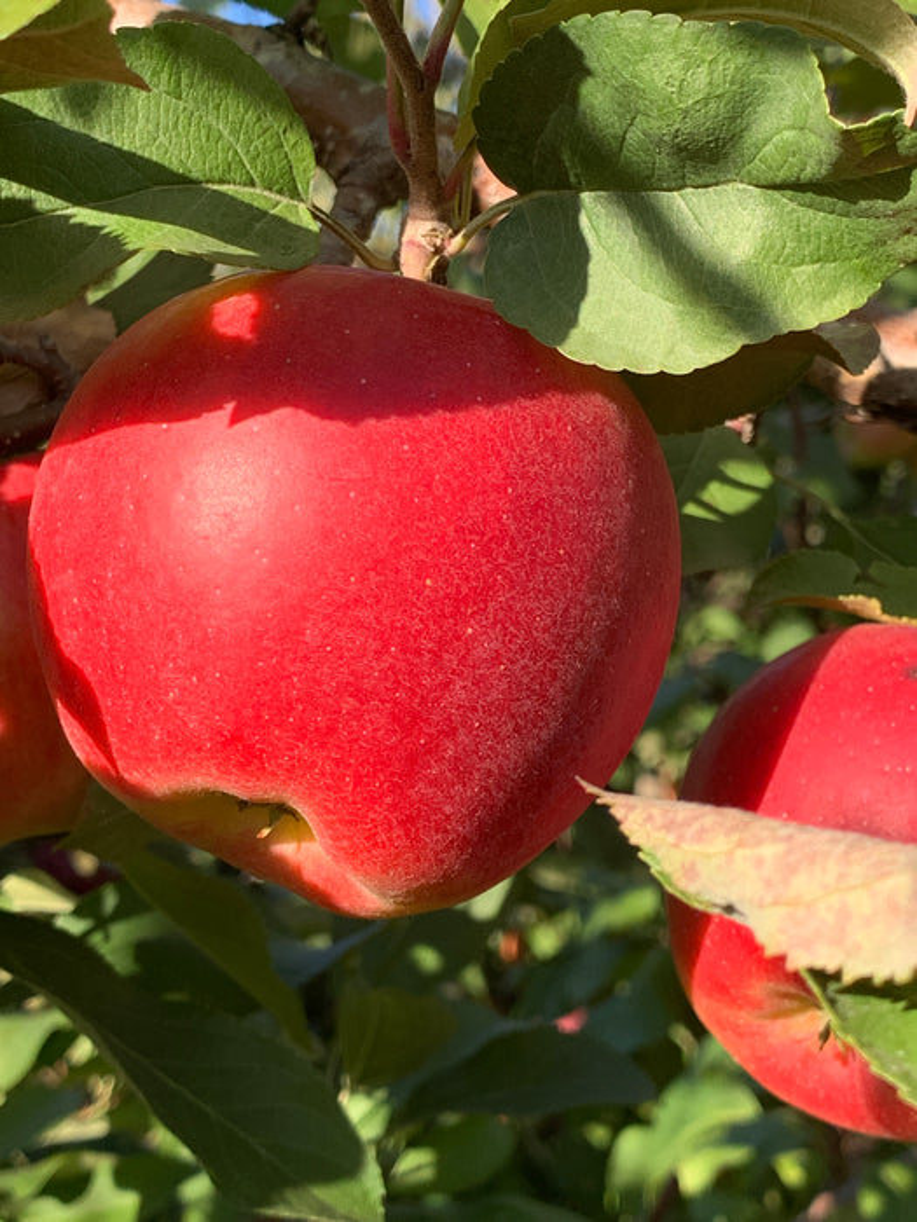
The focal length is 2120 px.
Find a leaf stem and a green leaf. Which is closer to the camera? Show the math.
Leaf stem: pixel (353, 241), depth ≈ 27.3 cm
Green leaf: pixel (659, 107), depth ≈ 24.4 cm
Compare the depths: 24.4 < 27.3
Closer to the camera: green leaf
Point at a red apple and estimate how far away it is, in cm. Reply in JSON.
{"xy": [351, 582], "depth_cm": 23.8}
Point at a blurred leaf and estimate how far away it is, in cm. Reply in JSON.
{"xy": [531, 1077], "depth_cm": 44.1}
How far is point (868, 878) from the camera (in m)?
0.224
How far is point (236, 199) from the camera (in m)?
0.252
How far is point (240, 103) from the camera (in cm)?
25.4
